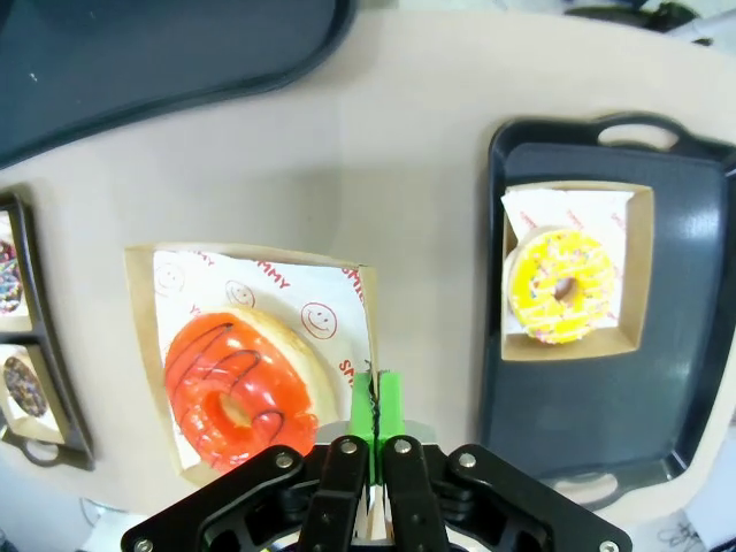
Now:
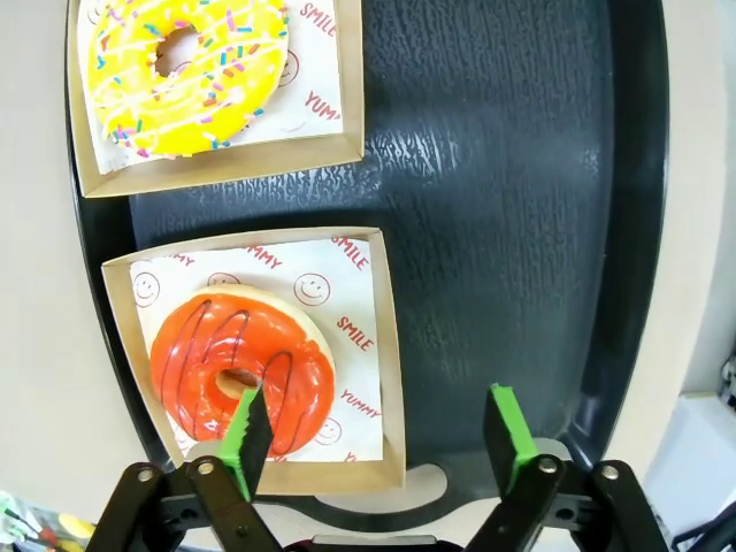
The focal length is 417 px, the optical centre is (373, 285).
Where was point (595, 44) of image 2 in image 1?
[714, 269]
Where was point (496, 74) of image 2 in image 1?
[674, 292]
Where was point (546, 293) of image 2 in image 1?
[675, 386]
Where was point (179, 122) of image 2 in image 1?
[572, 332]
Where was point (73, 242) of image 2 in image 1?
[448, 370]
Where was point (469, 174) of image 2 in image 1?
[656, 338]
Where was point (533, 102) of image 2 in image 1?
[685, 303]
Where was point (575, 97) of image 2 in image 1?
[701, 297]
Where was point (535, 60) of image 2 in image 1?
[689, 283]
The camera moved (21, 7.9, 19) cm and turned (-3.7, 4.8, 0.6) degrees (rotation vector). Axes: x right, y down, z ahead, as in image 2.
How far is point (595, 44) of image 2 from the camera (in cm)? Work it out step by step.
In image 1: (714, 269)
Lens distortion: too large to triangulate
Depth by eye ≈ 16.3 cm
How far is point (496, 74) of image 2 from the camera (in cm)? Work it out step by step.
In image 1: (674, 292)
Lens distortion: too large to triangulate
Depth by eye ≈ 17.0 cm
